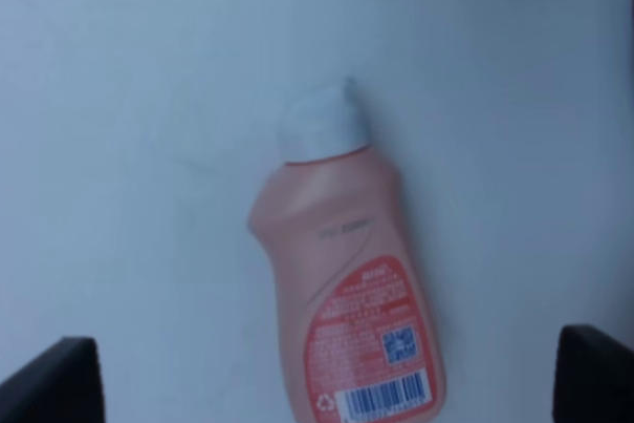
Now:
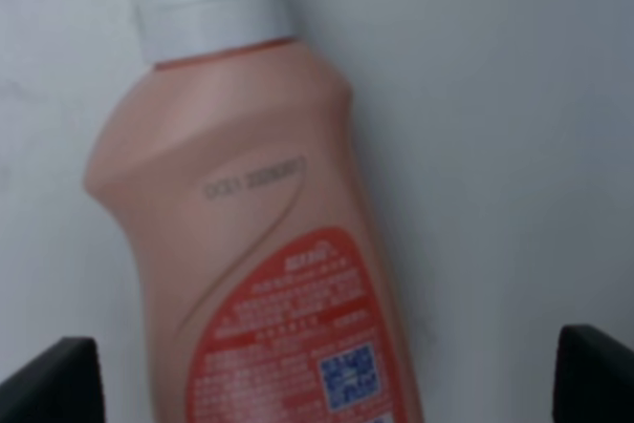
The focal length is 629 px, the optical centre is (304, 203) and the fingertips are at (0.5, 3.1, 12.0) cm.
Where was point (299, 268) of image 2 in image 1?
[369, 278]
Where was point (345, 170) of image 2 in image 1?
[396, 222]
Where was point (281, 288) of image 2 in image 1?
[359, 290]
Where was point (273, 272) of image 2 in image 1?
[355, 281]
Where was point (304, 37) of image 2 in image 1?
[373, 145]
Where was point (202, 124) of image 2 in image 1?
[316, 197]
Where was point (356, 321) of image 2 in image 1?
[403, 311]
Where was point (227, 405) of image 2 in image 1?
[328, 358]
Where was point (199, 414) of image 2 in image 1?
[311, 362]
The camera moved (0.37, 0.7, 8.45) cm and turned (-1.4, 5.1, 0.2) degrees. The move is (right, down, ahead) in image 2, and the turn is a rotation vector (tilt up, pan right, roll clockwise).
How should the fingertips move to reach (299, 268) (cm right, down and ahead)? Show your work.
Match in image 1: (369, 278)
Lens distortion: small
Corrected for the turn = (369, 278) rotated by (1.4, -5.1, -0.2) degrees = (313, 262)
Shift in x = 313 − 299 = 14 px
Pixels from centre = 313 − 304 = 9 px
Depth = (focal length × move right − pixels from centre × move ahead) ÷ shift = (629 × 0.37 − 9 × 8.45) ÷ 14 = (232.73 − 76.05) ÷ 14 = 156.68 ÷ 14 = 11.2 cm
Right of the camera = (x − centre x) × depth ÷ focal length = (299 − 304) × 11.2 ÷ 629 = -0.1 cm
Down from the camera = (y − centre y) × depth ÷ focal length = (268 − 203) × 11.2 ÷ 629 = 1.2 cm
From the fingertips = (right, down, depth) − fingertips = (-0.1, 1.2, 11.2) − (0.5, 3.1, 12.0) = (-0.6, -1.9, -0.8) cm
Would closing now pinch that exact spot? no
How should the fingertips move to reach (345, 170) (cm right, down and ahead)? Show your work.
Match in image 1: (396, 222)
Lens distortion: small
Corrected for the turn = (396, 222) rotated by (1.4, -5.1, -0.2) degrees = (339, 206)
Shift in y = 206 − 170 = 36 px
Pixels from centre = 206 − 203 = 3 px
Depth = (focal length × move down − pixels from centre × move ahead) ÷ shift = (629 × 0.7 − 3 × 8.45) ÷ 36 = (440.3 − 25.35) ÷ 36 = 414.95 ÷ 36 = 11.5 cm
Right of the camera = (x − centre x) × depth ÷ focal length = (345 − 304) × 11.5 ÷ 629 = 0.7 cm
Down from the camera = (y − centre y) × depth ÷ focal length = (170 − 203) × 11.5 ÷ 629 = -0.6 cm
From the fingertips = (right, down, depth) − fingertips = (0.7, -0.6, 11.5) − (0.5, 3.1, 12.0) = (0.2, -3.7, -0.5) cm
Would closing now pinch that exact spot? no
